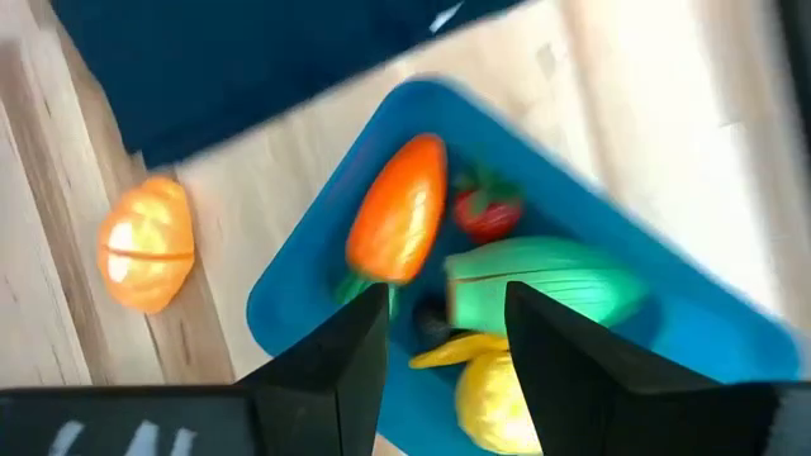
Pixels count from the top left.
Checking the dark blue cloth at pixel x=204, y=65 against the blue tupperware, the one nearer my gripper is the blue tupperware.
